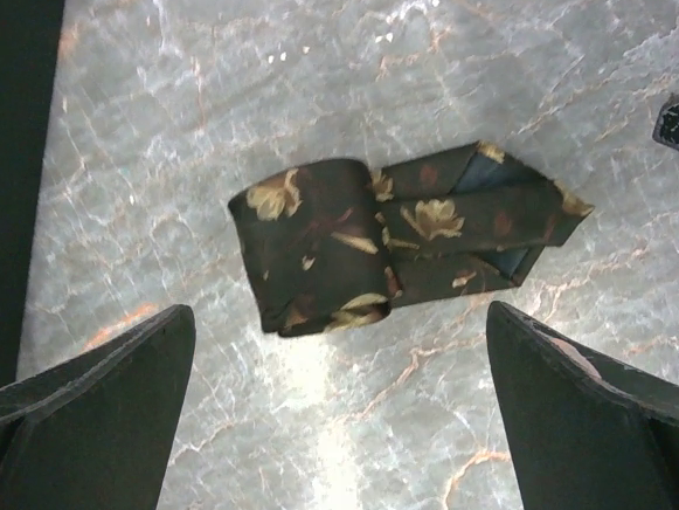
Does pixel 278,185 appear deeper in the image than pixel 166,264? Reply YES or NO.
NO.
Estimate the distance from the camera to pixel 263,21.
~28.9 cm.
distance camera pixel 13,241
~29.0 cm.
distance pixel 13,241 and pixel 324,19
~21.9 cm.
Estimate how far from the lens pixel 324,19 is.
~28.5 cm.
